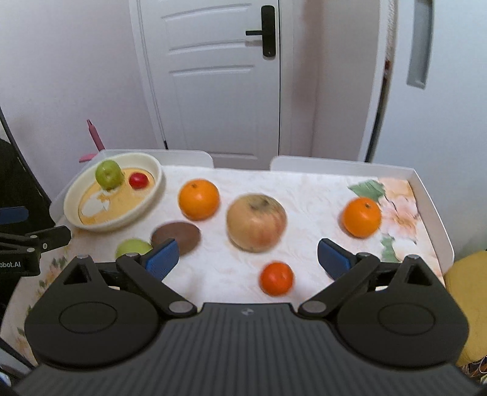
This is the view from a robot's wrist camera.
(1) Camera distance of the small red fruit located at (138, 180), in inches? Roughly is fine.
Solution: 15 inches from the camera.
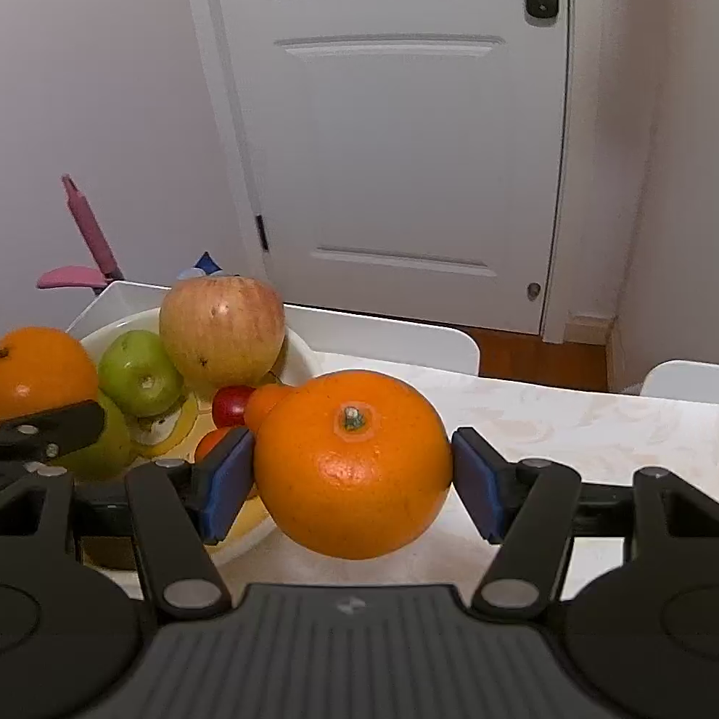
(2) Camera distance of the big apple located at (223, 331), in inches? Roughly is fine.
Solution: 11 inches from the camera.
